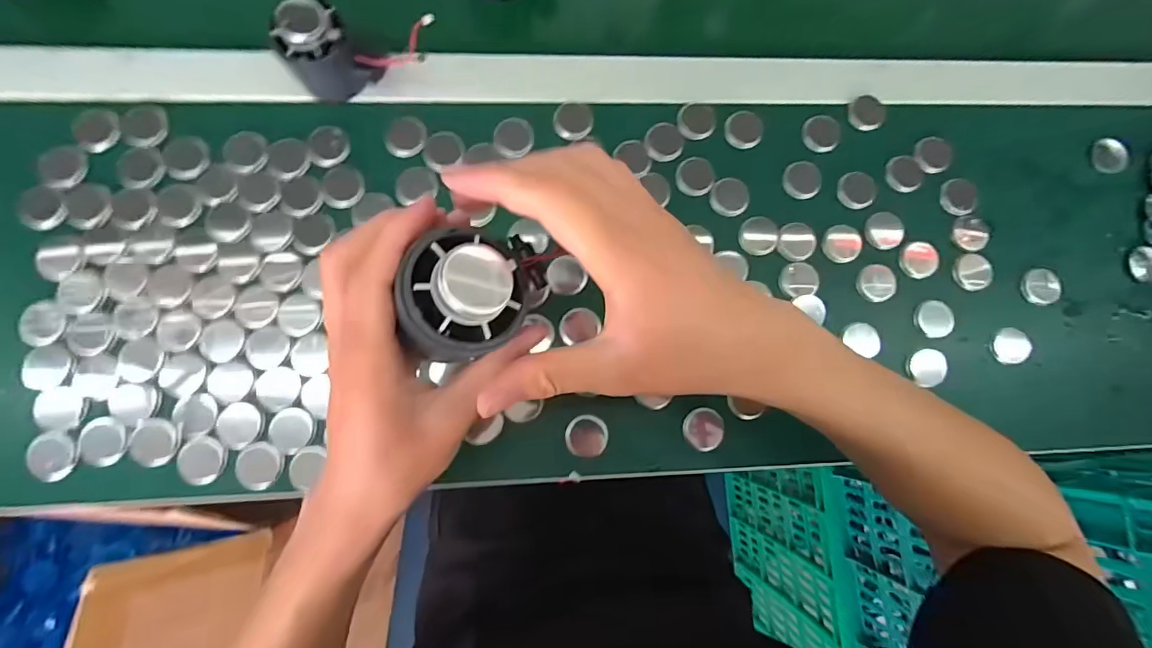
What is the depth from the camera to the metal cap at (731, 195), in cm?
39.7
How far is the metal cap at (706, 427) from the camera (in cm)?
37.2
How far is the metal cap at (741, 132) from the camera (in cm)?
40.5
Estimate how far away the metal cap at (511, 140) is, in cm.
38.9
